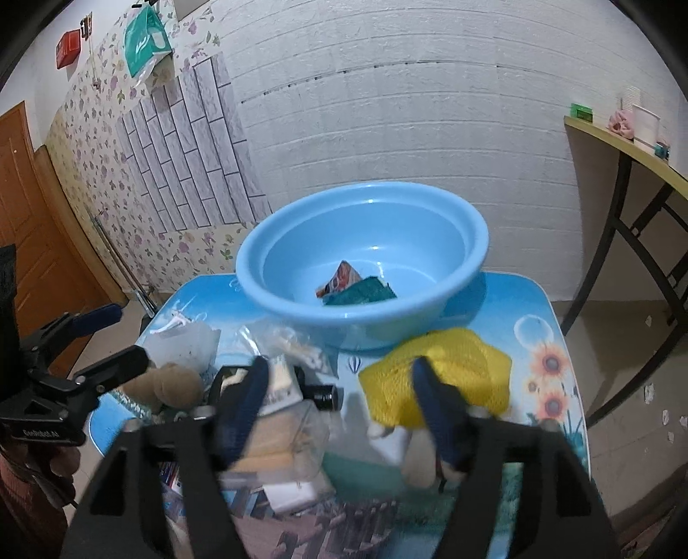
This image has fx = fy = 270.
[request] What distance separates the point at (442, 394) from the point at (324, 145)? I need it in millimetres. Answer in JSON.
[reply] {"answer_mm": 696}
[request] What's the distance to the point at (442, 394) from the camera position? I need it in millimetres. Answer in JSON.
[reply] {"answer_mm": 82}
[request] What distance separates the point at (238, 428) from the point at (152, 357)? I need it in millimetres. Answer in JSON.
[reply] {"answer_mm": 279}
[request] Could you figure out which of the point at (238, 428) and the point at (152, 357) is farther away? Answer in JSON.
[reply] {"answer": "point at (152, 357)"}
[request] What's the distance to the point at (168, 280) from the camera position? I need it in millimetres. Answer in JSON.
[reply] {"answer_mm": 1252}
